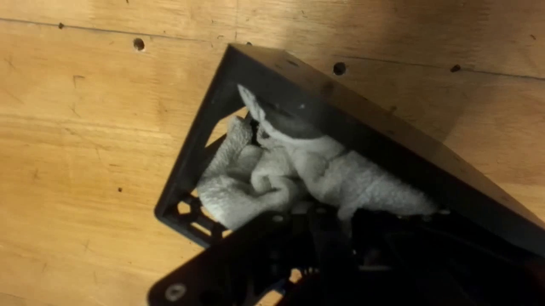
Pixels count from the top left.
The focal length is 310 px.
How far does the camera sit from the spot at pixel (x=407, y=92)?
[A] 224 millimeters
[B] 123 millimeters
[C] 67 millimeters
A

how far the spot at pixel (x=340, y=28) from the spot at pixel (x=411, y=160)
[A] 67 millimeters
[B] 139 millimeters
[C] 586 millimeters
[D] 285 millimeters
B

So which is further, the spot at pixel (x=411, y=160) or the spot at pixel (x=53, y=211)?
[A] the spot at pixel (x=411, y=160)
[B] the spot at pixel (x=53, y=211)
B

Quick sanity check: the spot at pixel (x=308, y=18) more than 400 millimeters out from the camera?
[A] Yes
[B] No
B

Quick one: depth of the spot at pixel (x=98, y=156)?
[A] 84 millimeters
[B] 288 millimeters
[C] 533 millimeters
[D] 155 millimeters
B

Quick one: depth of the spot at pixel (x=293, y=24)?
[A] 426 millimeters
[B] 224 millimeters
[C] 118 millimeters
B

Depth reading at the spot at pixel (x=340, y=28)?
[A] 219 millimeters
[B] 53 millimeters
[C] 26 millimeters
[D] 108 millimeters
A

